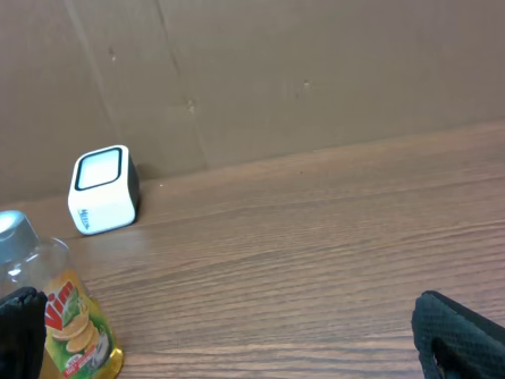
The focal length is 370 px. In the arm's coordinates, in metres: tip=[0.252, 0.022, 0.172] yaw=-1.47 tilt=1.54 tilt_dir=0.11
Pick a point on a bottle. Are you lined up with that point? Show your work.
Bottle: pixel (32, 264)
Going straight down, the gripper lands: below the image
Error right in the image ≈ -0.163 m
Error up in the image ≈ 0.131 m
Image right, in the arm's axes = (cos(yaw), sin(yaw)) = (cos(-1.47), sin(-1.47)) = (0.101, -0.995)
Image up, in the arm's axes = (-sin(yaw), cos(yaw)) = (0.995, 0.101)
Move = error right · image right + error up · image up = -0.163 · (0.101, -0.995) + 0.131 · (0.995, 0.101) = (0.114, 0.175) m
Goal = tip + move = (0.252, 0.022) + (0.114, 0.175) = (0.366, 0.197) m
Distance to move = √(0.114² + 0.175²) = 0.209 m
Lined up (within 0.02 m)? 0.209 ≥ 0.02, so no
